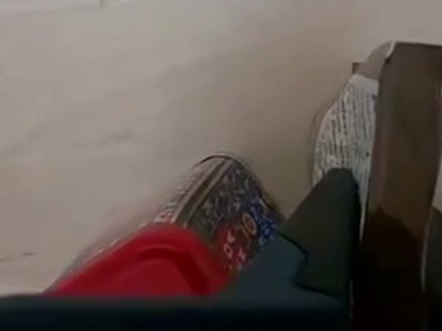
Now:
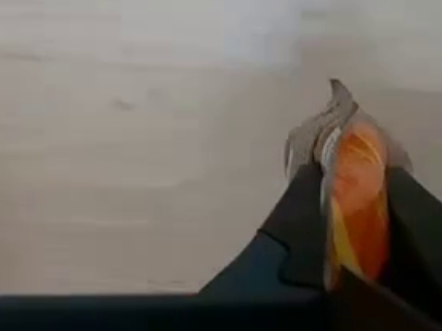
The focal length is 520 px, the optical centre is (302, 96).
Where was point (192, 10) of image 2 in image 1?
out of view
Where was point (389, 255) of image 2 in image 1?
on the gripper
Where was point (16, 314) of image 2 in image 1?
on the gripper
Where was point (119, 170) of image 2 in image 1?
out of view
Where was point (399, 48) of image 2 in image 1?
out of view
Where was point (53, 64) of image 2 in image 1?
out of view
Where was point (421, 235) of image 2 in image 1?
on the gripper
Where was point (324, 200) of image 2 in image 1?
on the gripper
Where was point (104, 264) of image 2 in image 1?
out of view
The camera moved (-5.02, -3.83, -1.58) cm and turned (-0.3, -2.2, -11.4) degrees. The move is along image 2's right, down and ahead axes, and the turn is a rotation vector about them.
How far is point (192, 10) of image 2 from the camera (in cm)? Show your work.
Match in image 1: out of view, so can't triangulate
Depth ≈ 19.6 cm
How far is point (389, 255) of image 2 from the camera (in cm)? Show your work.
Match in image 1: it moves with the camera, so can't triangulate
Depth ≈ 8.0 cm
